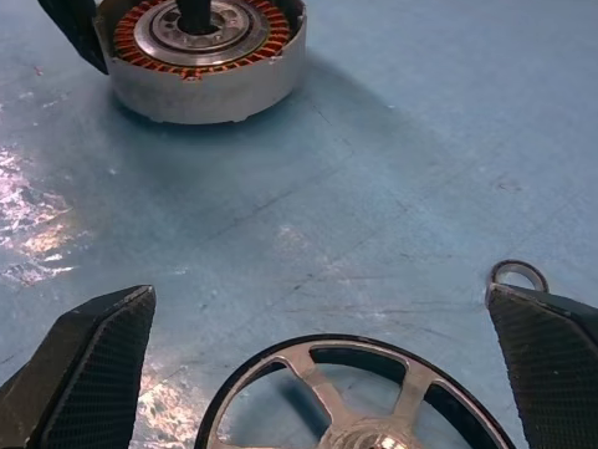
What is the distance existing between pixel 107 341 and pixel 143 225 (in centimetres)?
12.0

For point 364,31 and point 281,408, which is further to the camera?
point 364,31

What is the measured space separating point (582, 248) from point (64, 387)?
0.205 metres

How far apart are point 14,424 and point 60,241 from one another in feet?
0.444

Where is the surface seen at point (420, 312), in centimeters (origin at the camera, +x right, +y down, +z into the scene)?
(4.2, 3.1, 17.4)

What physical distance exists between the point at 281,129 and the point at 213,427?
0.479ft

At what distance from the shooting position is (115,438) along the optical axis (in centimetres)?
7.7

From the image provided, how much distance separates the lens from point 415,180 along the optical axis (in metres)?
0.218

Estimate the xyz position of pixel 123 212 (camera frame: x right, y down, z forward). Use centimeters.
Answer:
(-7.0, -0.5, 19.2)

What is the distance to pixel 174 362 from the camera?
15.4cm

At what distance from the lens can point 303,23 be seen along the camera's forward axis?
237 millimetres

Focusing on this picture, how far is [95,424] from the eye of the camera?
0.070 meters

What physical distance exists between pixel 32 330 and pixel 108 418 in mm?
100

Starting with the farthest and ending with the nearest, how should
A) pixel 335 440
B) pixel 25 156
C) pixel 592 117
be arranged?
1. pixel 592 117
2. pixel 25 156
3. pixel 335 440

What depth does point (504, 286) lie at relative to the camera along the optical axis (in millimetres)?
102

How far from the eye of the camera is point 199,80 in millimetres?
210

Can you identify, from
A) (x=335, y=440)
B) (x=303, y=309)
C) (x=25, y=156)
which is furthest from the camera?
(x=25, y=156)

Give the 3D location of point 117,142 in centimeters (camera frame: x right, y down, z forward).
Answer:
(-8.2, -3.7, 21.9)

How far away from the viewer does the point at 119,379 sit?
8.0cm

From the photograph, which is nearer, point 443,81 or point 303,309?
point 303,309

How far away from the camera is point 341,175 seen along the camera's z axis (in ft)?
0.703

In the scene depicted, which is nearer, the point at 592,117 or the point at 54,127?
the point at 54,127

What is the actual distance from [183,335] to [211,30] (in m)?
0.148
